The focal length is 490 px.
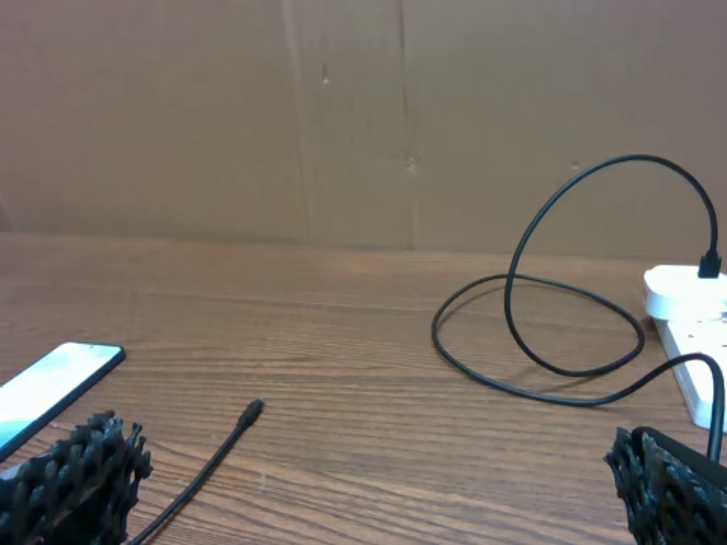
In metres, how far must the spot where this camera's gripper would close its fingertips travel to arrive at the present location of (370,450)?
0.262

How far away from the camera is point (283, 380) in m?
0.421

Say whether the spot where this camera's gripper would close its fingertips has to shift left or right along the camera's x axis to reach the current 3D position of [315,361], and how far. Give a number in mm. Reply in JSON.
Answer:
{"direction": "left", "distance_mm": 46}

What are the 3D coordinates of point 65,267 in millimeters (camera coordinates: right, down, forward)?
(-419, -8, 710)

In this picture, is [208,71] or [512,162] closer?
[512,162]

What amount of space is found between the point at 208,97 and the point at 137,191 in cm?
21.9

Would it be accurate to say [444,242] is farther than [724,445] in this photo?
Yes

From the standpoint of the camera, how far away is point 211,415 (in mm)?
390

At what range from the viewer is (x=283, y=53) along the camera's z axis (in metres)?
0.600

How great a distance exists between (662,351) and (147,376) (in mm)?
449

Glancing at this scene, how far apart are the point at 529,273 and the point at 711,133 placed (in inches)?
9.22

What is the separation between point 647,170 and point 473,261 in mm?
217

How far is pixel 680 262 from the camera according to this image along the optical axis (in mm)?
553

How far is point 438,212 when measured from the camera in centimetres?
62.2

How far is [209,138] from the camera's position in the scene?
27.20 inches

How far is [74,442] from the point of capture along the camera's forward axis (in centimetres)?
8.2

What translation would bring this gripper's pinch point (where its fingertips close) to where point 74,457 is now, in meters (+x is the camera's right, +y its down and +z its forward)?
(-0.049, -0.005, -0.016)

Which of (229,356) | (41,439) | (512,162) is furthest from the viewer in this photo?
(512,162)

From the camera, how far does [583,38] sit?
0.491m

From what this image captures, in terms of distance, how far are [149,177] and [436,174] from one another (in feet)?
1.470

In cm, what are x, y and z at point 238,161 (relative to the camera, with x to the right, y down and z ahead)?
(-17.2, -15.4, 68.8)

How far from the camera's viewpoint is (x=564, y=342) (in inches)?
16.97

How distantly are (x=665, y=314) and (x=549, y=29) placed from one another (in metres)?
0.310

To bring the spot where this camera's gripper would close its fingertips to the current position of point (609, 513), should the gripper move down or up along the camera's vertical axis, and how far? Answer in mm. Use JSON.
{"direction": "down", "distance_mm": 105}

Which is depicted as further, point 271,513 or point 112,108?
point 112,108

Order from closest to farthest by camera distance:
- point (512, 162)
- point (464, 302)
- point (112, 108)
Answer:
point (464, 302)
point (512, 162)
point (112, 108)

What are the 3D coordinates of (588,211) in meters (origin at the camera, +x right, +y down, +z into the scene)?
(0.264, -0.072, 0.562)
